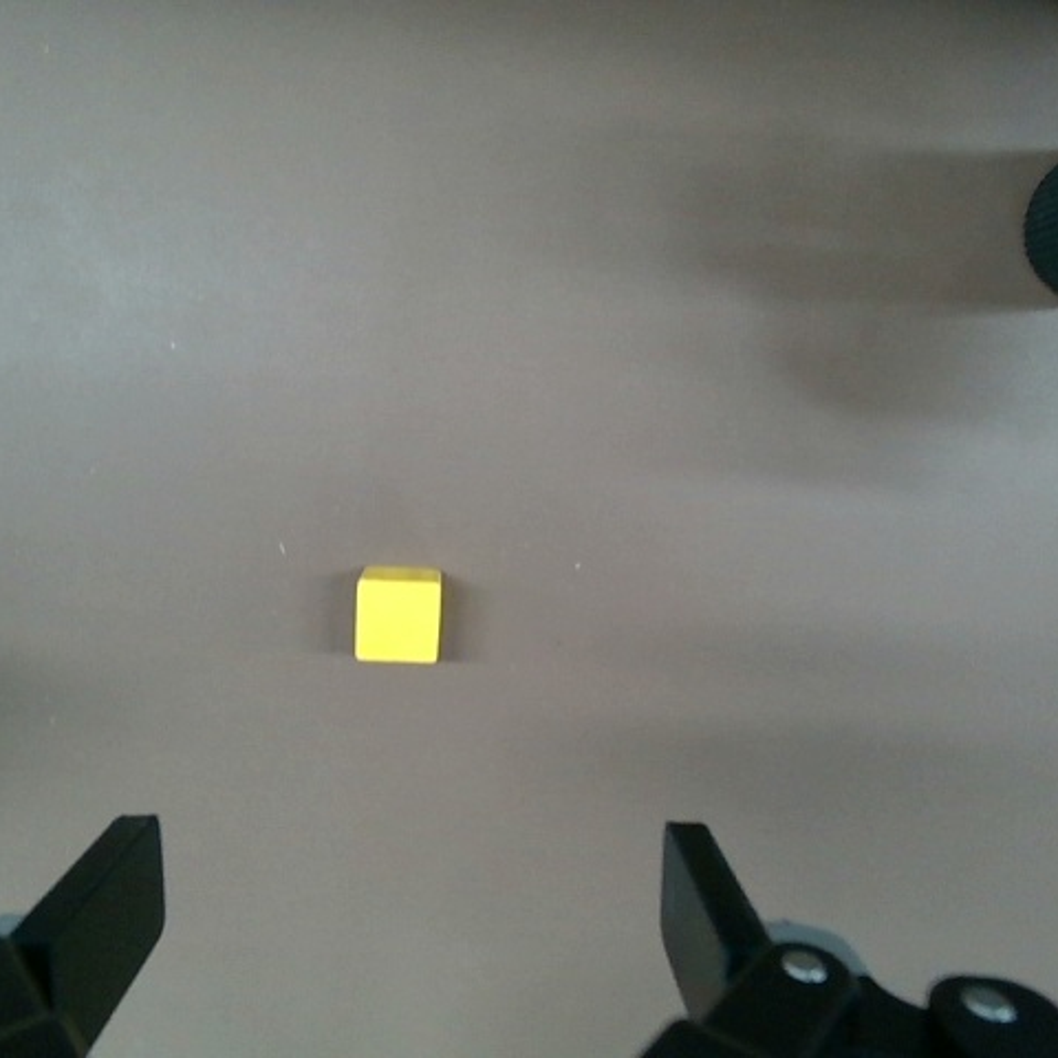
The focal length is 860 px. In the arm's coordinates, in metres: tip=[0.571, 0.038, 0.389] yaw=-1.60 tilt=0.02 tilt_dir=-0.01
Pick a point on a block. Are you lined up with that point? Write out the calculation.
Block: pixel (400, 596)
Spot straight below the gripper: (455, 564)
Error right in the picture ≈ -0.033 m
Error up in the picture ≈ -0.012 m
Picture right, in the arm's axes = (cos(yaw), sin(yaw)) = (cos(-1.60), sin(-1.60)) = (-0.029, -1.000)
Picture up, in the arm's axes = (-sin(yaw), cos(yaw)) = (1.000, -0.029)
Move = error right × picture right + error up × picture up = -0.033 × (-0.029, -1.000) + (-0.012) × (1.000, -0.029) = (-0.011, 0.033) m
New position = tip + move = (0.571, 0.038) + (-0.011, 0.033) = (0.560, 0.071) m
Distance to move = √((-0.011)² + 0.033²) = 0.035 m
Lined up (within 0.02 m)? 0.035 ≥ 0.02, so no
